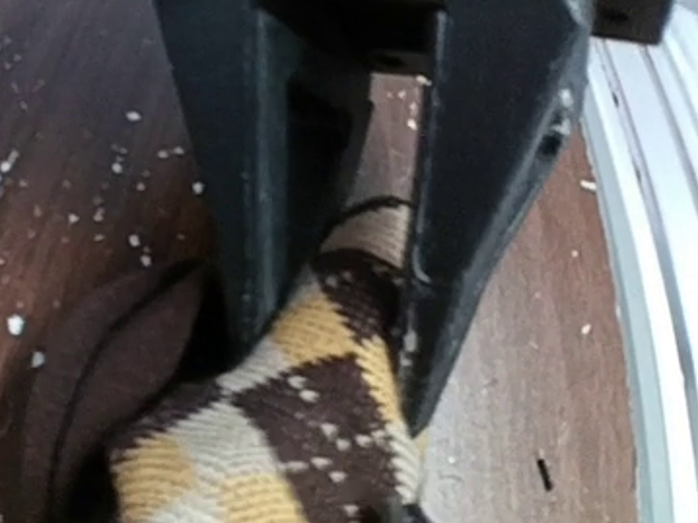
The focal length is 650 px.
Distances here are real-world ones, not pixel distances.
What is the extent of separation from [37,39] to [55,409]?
0.117 metres

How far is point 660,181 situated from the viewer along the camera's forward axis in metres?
0.235

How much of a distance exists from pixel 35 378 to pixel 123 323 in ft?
0.070

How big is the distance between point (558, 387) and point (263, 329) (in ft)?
0.321

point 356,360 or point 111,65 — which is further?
point 111,65

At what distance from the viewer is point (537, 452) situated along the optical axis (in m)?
0.160

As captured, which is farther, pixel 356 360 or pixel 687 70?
pixel 687 70

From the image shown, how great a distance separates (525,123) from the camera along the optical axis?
8.6 centimetres

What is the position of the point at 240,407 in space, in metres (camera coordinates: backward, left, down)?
(-0.094, 0.016, 0.022)

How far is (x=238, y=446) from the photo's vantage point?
0.089 metres

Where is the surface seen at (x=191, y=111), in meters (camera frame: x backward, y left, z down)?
(-0.105, 0.026, -0.025)

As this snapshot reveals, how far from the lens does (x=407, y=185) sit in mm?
189

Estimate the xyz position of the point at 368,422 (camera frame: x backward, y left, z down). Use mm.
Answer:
(-98, -3, 25)

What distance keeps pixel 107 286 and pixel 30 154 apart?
0.051 m

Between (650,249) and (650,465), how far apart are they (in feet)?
0.254

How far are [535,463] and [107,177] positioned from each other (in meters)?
0.132

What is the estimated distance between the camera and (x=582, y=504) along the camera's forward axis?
0.157 m

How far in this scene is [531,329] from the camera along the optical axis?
0.587 ft

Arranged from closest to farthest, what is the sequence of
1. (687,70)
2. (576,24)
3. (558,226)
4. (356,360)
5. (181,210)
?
(576,24)
(356,360)
(181,210)
(558,226)
(687,70)

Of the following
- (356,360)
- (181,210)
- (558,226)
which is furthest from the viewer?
(558,226)

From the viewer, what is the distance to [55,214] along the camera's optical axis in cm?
14.8

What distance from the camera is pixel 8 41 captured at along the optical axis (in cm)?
16.8

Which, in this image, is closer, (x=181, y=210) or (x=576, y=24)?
(x=576, y=24)
